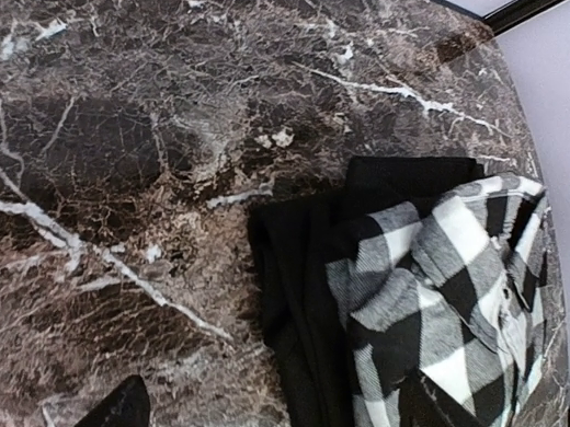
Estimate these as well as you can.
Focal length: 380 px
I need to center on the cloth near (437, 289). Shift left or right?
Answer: Right, judging by the image.
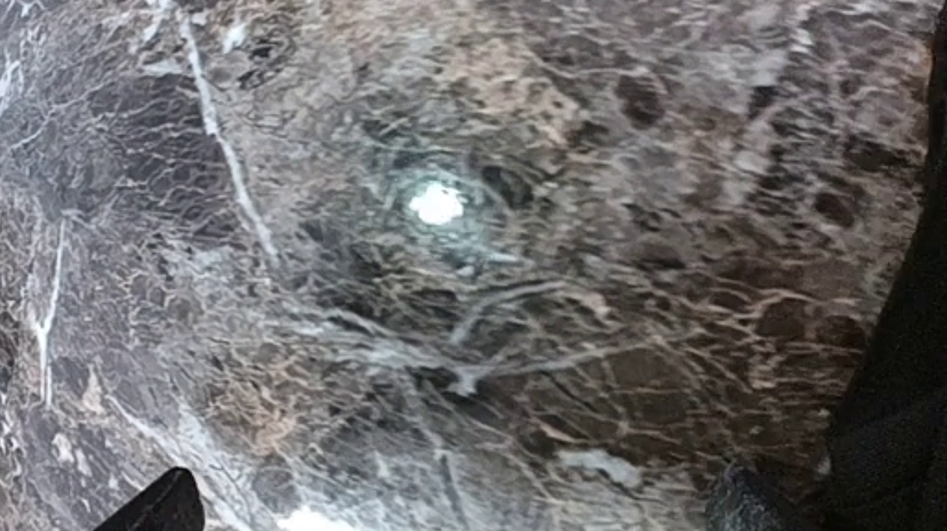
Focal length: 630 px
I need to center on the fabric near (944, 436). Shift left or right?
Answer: Right, judging by the image.
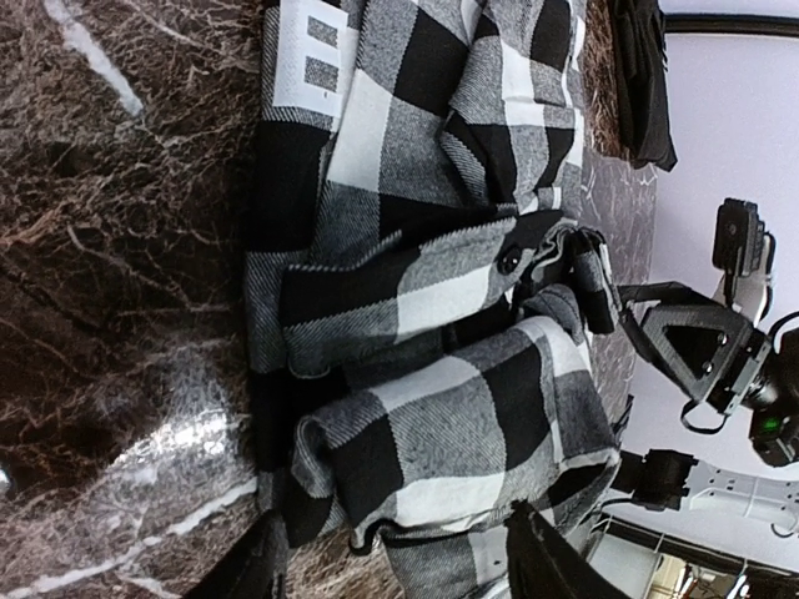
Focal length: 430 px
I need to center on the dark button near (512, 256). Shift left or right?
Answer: Right, judging by the image.
